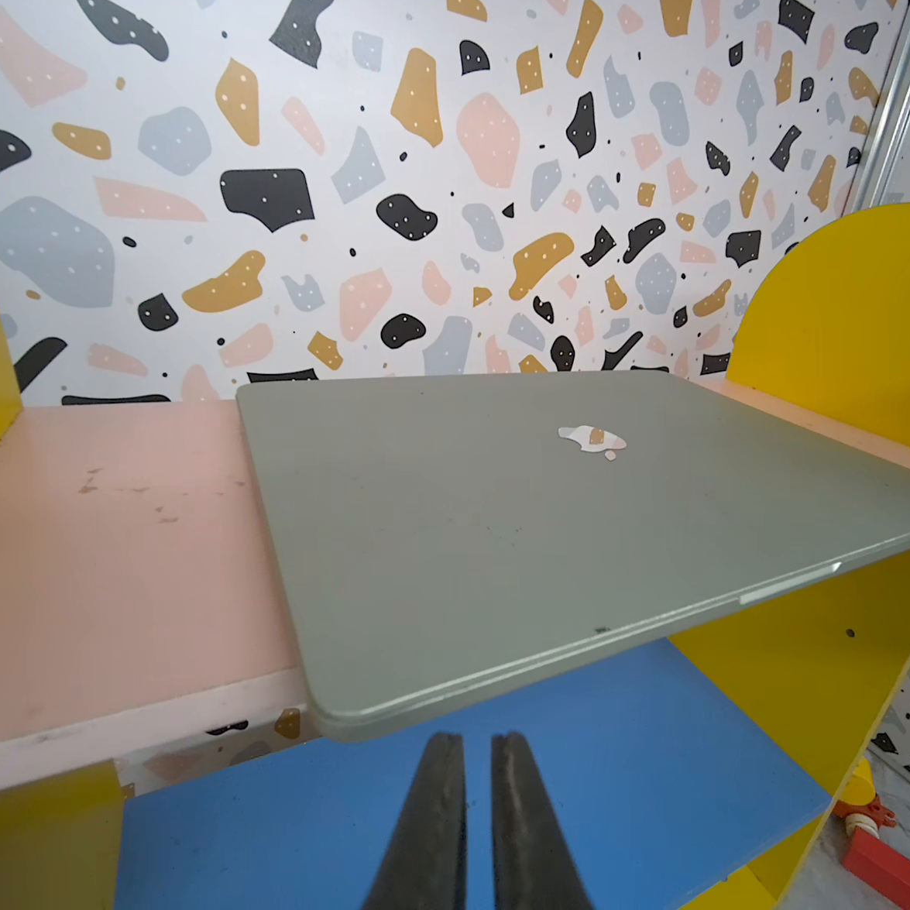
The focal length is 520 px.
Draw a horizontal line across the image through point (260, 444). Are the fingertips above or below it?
below
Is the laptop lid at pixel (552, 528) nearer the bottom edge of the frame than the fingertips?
no
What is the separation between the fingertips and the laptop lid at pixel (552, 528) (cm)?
about 8.6 centimetres
